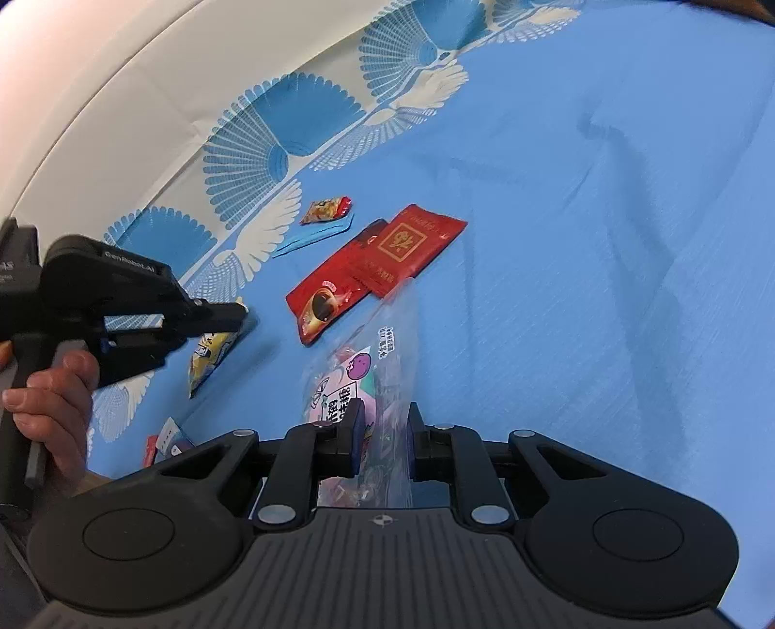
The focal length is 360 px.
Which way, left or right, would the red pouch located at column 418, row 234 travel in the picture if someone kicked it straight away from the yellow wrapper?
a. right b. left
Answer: a.
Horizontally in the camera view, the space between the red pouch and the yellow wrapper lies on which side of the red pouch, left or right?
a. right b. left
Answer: b.
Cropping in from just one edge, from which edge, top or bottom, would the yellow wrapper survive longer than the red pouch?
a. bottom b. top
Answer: b.
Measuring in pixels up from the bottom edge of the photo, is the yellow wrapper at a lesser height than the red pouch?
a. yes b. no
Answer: a.
